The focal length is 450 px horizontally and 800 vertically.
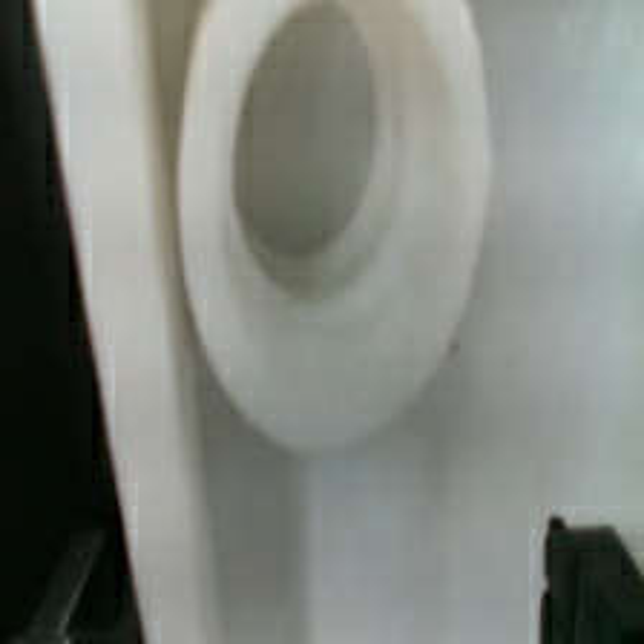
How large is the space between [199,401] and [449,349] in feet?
0.160

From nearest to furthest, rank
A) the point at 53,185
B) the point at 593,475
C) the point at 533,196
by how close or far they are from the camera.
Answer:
the point at 53,185 → the point at 533,196 → the point at 593,475

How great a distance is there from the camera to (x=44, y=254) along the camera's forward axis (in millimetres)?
69

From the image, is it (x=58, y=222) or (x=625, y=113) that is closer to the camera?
(x=58, y=222)

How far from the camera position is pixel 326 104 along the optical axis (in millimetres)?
75

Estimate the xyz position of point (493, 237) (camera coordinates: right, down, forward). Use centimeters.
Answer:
(3.2, -0.9, 8.8)

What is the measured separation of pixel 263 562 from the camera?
0.300 ft

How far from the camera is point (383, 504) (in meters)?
0.096

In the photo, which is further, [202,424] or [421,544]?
[421,544]

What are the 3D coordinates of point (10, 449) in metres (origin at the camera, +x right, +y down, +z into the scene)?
(-0.052, 0.012, 0.074)

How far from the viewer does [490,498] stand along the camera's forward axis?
10.3 cm

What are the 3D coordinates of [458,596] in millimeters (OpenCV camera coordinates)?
(31, 37, 108)

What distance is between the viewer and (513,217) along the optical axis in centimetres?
8.8

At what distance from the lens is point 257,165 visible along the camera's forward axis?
74 millimetres

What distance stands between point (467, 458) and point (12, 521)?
0.087m

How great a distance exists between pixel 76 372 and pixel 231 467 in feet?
0.090

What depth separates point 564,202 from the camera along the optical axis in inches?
3.57

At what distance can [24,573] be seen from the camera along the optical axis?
0.079 meters

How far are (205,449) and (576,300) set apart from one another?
78 mm

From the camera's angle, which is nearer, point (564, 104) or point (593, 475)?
point (564, 104)

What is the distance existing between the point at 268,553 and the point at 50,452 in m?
0.040

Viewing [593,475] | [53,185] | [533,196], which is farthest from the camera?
[593,475]

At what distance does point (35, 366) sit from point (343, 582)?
6.2 cm
